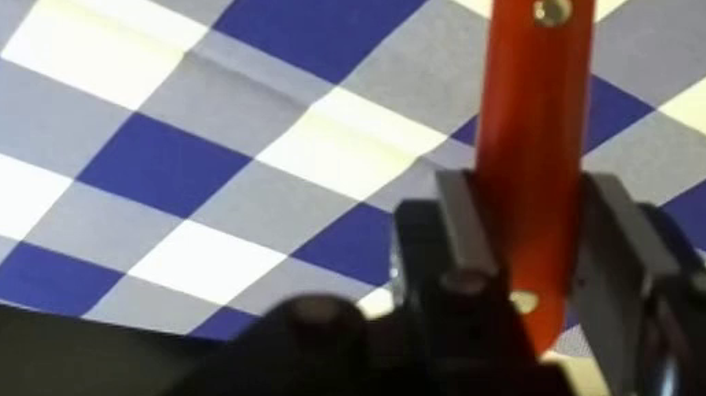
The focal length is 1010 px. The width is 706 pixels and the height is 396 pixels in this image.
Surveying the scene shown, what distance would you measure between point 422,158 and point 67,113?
10.7 cm

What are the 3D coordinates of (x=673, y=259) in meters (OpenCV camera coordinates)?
(0.044, 0.008, 0.140)

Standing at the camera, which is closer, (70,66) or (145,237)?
(70,66)

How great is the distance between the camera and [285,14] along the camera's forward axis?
0.843ft

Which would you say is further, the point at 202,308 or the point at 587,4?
the point at 202,308

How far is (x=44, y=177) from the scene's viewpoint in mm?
319

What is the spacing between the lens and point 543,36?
0.480 ft

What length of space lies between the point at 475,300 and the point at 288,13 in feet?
0.484

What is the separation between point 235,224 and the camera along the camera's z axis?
1.124 feet

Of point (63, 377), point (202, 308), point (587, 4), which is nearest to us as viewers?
point (587, 4)

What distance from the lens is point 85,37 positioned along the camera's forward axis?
265 millimetres

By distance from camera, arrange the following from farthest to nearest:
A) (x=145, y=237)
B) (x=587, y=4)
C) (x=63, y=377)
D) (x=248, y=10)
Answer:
(x=63, y=377), (x=145, y=237), (x=248, y=10), (x=587, y=4)

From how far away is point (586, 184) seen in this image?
0.164 meters

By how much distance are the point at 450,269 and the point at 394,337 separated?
17mm

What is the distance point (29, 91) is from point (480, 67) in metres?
0.128

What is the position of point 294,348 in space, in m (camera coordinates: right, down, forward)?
(-0.007, 0.017, 0.113)

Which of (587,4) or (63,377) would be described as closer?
(587,4)

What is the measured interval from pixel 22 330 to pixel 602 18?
3.088 feet

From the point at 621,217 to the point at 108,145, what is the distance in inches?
7.59

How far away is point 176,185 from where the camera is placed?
1.062 ft

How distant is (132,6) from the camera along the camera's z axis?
255 millimetres

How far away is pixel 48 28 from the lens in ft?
0.859

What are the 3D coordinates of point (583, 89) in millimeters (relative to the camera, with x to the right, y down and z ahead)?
(35, -17, 152)
